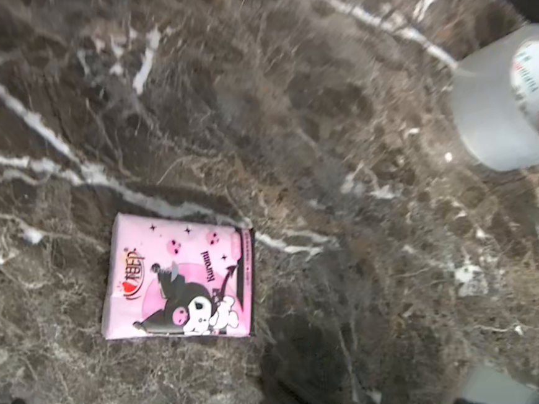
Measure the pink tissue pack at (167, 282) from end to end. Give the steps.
Actual size ≈ 6.9 cm
Edge pixels: (110, 276), (252, 291)
Apparent size = √((252 - 110)² + (291 - 276)²) = 143 px
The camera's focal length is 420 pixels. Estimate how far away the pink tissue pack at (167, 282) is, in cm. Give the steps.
Depth = focal length × actual size / apparent size = 420 × 6.9 / 143 = 20.3 cm
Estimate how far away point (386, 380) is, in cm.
26.8
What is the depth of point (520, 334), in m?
0.321
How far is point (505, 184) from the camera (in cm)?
34.3
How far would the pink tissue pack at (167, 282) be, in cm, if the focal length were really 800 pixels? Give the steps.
Depth = focal length × actual size / apparent size = 800 × 6.9 / 143 = 38.6 cm
